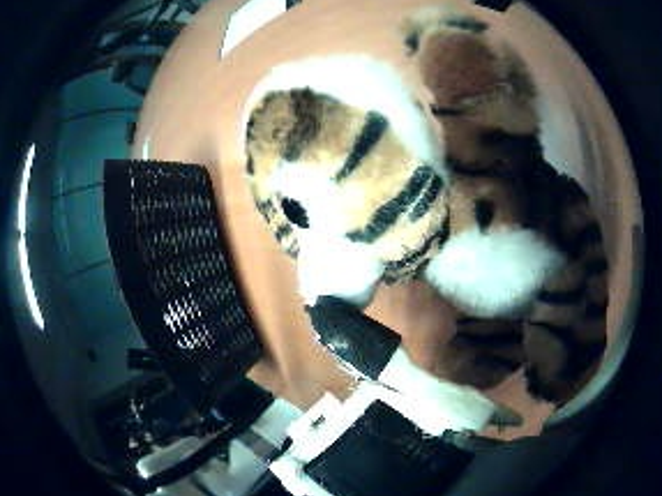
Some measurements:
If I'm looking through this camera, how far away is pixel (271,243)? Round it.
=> approximately 17 centimeters
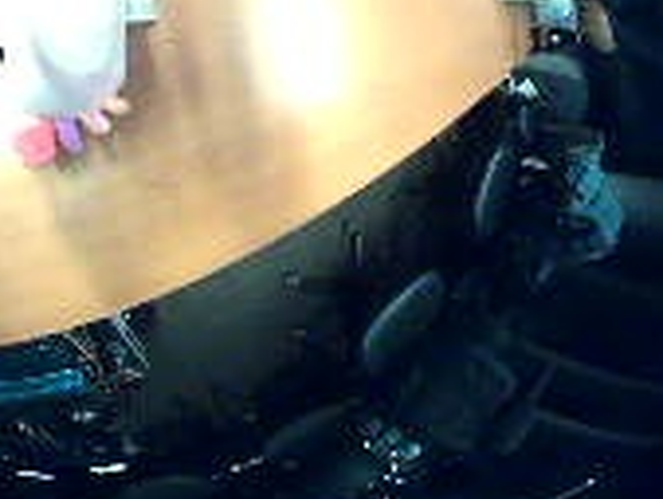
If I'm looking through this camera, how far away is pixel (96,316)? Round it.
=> approximately 27 centimeters
